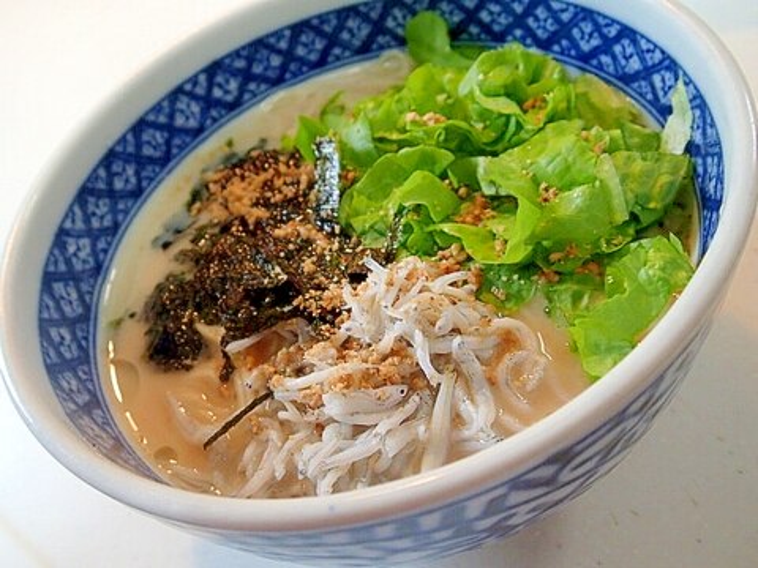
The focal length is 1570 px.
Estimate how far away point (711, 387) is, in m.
0.382
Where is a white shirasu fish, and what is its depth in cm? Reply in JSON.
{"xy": [400, 406], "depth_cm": 36.1}
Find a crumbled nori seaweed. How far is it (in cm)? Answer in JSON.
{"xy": [248, 273], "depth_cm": 39.9}
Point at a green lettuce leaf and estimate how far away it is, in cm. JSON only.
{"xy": [630, 302], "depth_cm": 35.6}
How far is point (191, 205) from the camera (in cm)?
43.3
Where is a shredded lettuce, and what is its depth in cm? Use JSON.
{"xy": [523, 182], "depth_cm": 38.9}
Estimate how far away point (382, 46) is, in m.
0.457
